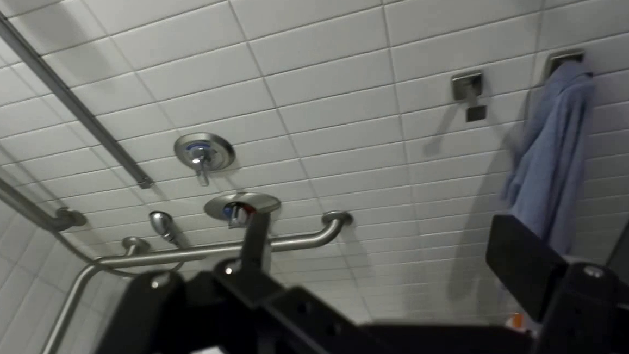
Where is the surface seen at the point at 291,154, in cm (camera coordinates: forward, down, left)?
(90.6, -5.2, 5.2)

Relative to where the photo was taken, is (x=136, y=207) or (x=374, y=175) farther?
(x=136, y=207)

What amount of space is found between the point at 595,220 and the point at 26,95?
4.449 ft

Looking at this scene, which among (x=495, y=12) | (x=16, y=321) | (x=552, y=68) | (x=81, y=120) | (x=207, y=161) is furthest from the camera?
(x=16, y=321)

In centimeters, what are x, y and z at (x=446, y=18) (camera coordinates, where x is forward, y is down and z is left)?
(63.6, -24.9, -20.7)

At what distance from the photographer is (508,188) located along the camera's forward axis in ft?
3.054

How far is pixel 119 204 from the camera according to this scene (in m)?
1.095

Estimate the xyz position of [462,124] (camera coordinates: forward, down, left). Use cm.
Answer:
(81.2, -10.5, -29.9)

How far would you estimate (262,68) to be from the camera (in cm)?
72.3

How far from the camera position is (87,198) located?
1078mm

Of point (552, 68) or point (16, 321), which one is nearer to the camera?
point (552, 68)

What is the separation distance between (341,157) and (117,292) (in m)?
1.083

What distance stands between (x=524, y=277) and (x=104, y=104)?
85.3cm

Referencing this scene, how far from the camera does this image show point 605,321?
0.088 meters

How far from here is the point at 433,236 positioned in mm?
1160

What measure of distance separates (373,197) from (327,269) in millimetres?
442

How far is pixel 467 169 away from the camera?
0.920 m

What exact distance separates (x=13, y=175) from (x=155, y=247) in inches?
17.05

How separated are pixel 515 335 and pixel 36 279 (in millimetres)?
1384

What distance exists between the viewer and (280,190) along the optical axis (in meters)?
1.014

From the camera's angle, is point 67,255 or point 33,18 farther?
point 67,255

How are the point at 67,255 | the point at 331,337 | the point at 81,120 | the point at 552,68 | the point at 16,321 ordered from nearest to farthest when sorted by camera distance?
1. the point at 331,337
2. the point at 552,68
3. the point at 81,120
4. the point at 16,321
5. the point at 67,255

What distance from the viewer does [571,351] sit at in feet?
0.254
